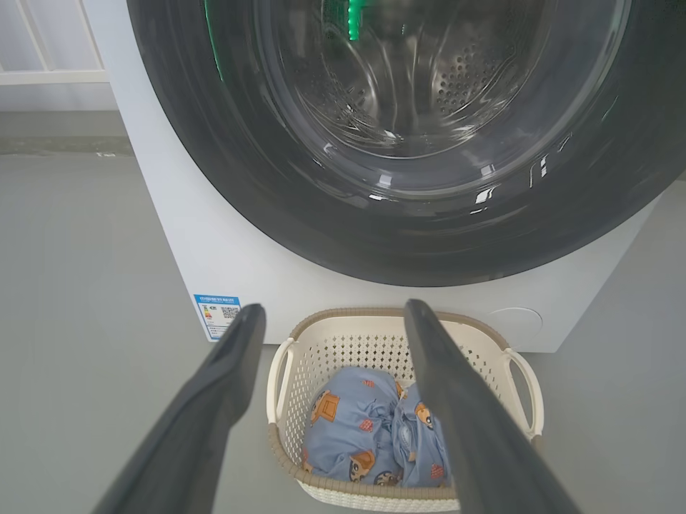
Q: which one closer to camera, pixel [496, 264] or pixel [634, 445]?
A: pixel [496, 264]
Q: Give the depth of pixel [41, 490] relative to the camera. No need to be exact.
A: 43 cm
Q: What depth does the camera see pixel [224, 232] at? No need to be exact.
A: 44 cm
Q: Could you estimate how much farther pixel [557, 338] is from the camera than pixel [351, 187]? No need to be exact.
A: 17 cm
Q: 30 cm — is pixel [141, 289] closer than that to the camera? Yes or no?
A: no
